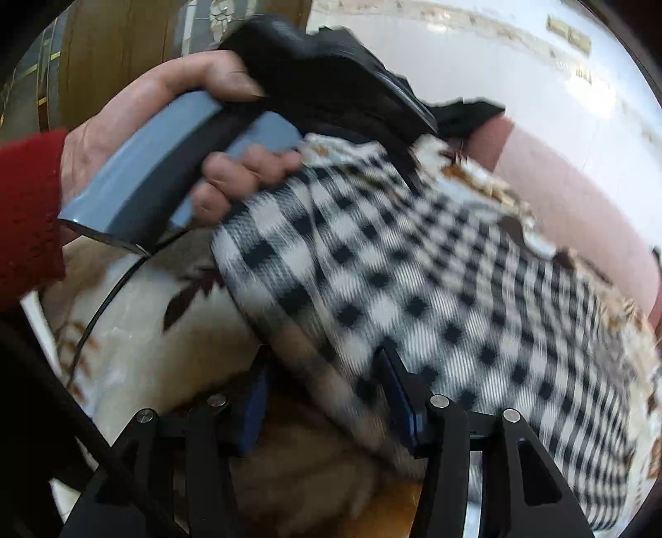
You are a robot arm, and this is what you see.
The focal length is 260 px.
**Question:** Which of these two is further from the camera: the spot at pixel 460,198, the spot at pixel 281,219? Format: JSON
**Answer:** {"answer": "spot at pixel 460,198"}

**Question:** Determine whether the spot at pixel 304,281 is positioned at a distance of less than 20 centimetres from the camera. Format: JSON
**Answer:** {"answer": true}

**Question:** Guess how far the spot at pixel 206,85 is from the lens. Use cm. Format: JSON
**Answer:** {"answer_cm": 8.1}

